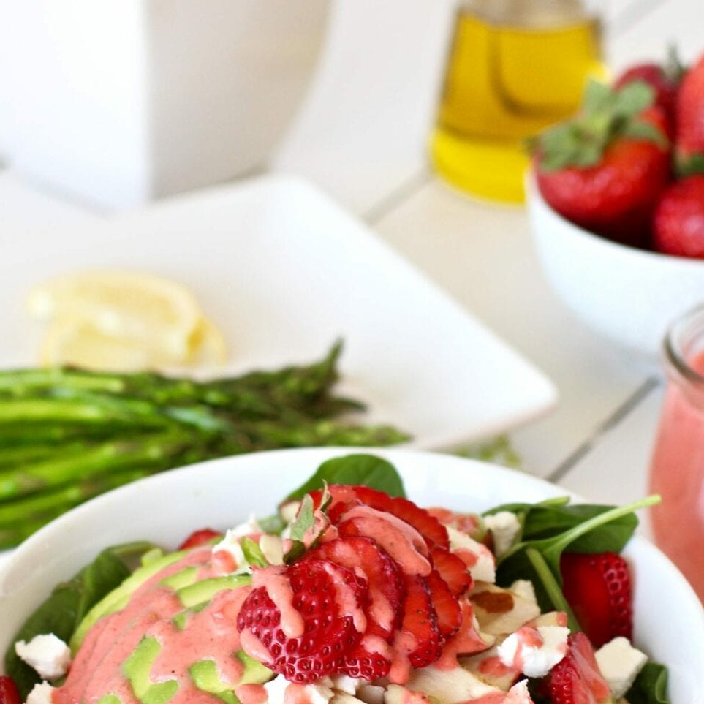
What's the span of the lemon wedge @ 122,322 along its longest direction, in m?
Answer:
0.065 m
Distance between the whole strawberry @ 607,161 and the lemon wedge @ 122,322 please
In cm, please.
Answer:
16.6 cm
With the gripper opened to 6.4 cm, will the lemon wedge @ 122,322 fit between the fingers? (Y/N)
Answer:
Y
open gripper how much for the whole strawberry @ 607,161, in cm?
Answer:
4.2 cm
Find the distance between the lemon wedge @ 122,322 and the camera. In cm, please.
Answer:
73.6 cm
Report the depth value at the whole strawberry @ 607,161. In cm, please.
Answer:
69.5 cm
